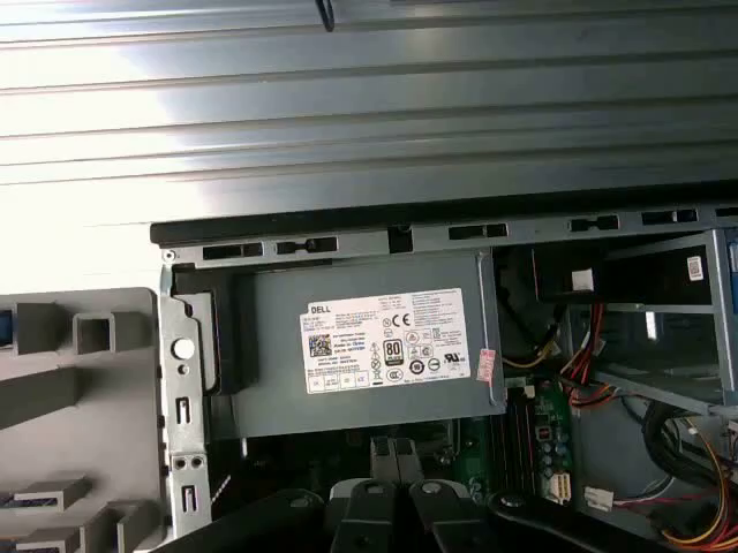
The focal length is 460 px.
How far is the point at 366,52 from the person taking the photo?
15.06 inches

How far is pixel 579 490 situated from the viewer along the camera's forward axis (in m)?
0.360

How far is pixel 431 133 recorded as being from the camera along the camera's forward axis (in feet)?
1.251

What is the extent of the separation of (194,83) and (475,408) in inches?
13.40

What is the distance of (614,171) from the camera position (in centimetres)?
38.5

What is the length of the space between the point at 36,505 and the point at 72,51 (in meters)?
0.360

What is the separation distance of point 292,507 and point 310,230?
0.419ft

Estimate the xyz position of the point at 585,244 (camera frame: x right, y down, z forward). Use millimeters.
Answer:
(104, -18, 218)

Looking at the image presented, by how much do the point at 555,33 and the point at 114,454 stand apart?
1.659ft

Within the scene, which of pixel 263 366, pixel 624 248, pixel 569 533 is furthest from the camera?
pixel 624 248

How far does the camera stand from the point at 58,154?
14.66 inches

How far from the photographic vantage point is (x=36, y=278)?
14.48 inches

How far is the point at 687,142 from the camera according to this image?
15.29 inches

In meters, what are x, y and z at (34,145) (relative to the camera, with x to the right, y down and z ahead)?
(-0.277, -0.113, 0.372)

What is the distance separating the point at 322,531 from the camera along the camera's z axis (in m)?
0.101

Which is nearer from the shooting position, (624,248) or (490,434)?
(624,248)

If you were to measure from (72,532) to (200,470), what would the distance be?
0.235 meters

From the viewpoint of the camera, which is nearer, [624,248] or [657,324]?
[624,248]

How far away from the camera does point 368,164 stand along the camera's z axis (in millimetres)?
379

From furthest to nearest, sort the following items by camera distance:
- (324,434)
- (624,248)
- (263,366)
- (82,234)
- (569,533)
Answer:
(82,234)
(324,434)
(624,248)
(263,366)
(569,533)

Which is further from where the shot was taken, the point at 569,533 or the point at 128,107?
the point at 128,107

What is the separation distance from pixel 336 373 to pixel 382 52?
29.2cm

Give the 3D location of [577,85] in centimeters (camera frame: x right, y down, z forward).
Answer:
(17.8, -16.9, 38.7)
